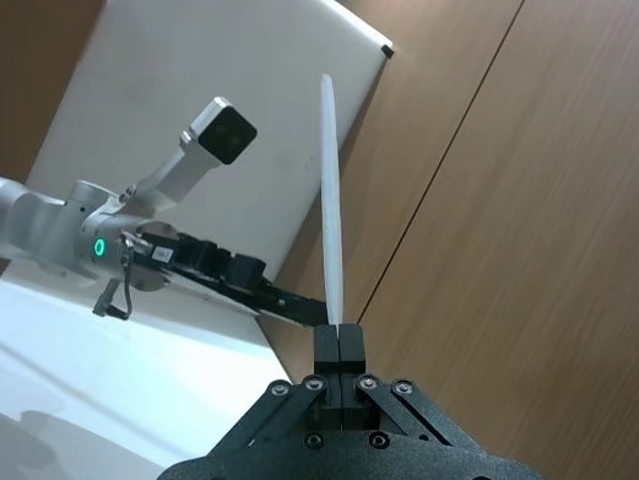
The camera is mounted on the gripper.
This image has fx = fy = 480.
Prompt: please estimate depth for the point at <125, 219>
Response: 37.7cm

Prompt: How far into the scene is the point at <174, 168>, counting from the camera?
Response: 39.1cm

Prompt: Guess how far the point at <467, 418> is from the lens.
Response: 54.8cm

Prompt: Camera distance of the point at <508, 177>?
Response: 62.0cm

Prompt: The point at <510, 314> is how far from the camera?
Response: 54.8cm

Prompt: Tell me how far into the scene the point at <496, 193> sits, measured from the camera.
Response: 62.9cm

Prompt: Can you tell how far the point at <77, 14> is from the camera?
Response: 78.9cm

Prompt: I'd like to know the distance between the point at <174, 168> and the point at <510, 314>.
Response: 39.5cm

